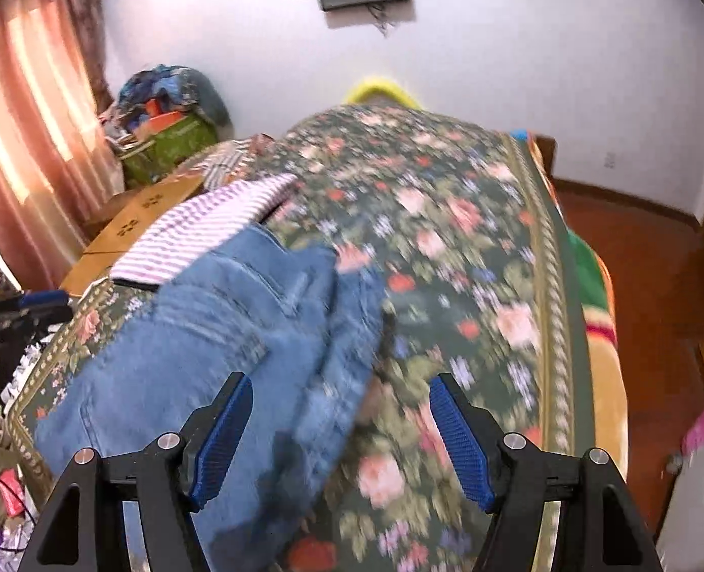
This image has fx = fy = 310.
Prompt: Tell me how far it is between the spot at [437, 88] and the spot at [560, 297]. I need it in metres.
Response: Straight line: 1.364 metres.

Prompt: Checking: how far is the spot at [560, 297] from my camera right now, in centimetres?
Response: I'd estimate 30.7 centimetres.

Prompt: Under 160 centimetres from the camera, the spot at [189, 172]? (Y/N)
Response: Y.

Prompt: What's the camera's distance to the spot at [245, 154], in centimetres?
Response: The spot at [245, 154] sits about 104.1 centimetres away.

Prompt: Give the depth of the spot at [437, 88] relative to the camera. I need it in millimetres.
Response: It's roughly 1252 millimetres from the lens.

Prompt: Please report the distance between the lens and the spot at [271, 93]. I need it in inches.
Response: The camera is 57.2 inches from the spot at [271, 93].

